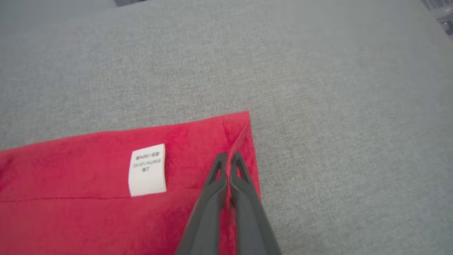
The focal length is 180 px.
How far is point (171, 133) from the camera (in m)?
0.120
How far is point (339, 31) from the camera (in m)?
0.167
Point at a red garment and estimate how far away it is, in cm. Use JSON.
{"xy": [71, 213], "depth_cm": 10.1}
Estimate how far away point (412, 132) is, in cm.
13.8
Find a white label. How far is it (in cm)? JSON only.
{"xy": [147, 171], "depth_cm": 10.7}
